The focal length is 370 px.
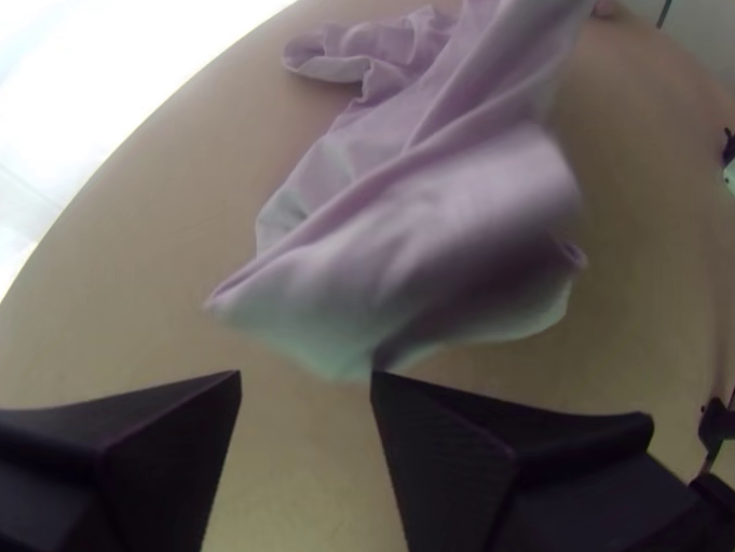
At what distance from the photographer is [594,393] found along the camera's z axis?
0.849 feet

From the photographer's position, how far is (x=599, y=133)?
0.336 meters

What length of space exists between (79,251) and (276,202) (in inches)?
10.31

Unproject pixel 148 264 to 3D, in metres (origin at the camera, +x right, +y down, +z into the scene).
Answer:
(-0.216, -0.013, 0.324)

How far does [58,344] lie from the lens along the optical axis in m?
0.303

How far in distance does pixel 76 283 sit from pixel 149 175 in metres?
0.153

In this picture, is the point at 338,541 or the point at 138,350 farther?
the point at 138,350

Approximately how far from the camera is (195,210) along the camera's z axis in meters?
0.339

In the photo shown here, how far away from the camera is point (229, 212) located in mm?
334

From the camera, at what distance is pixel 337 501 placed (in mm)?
247

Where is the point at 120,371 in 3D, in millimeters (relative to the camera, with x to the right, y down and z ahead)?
(-233, 92, 290)

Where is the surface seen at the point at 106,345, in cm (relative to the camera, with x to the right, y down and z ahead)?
(-25.7, 6.9, 29.9)

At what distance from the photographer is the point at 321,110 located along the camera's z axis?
365 mm

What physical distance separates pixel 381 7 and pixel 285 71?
0.604 ft

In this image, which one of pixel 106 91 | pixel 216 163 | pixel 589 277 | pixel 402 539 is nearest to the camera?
pixel 402 539

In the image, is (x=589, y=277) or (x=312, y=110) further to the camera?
(x=312, y=110)

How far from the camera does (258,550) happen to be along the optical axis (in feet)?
0.770

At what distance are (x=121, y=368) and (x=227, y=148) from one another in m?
0.253

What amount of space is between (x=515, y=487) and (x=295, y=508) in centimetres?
26.6

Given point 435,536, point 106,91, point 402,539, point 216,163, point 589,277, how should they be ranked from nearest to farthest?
point 435,536, point 402,539, point 589,277, point 216,163, point 106,91

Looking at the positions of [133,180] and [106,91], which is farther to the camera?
[106,91]

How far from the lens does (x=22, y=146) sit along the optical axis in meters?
0.401

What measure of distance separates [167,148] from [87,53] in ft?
1.062
